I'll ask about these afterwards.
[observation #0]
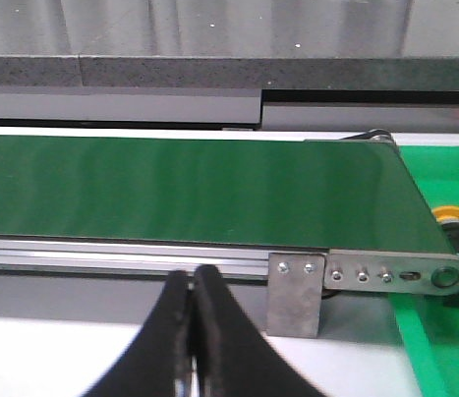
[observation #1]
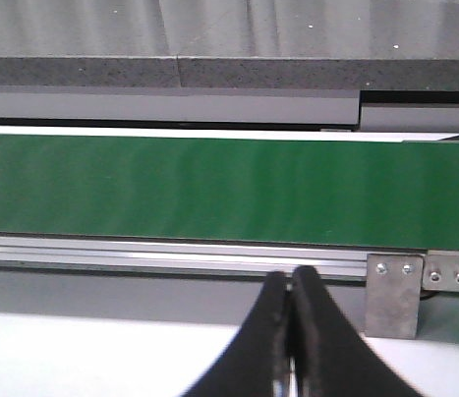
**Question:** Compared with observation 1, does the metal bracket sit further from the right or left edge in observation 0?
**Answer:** right

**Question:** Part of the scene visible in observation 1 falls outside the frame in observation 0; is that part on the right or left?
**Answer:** left

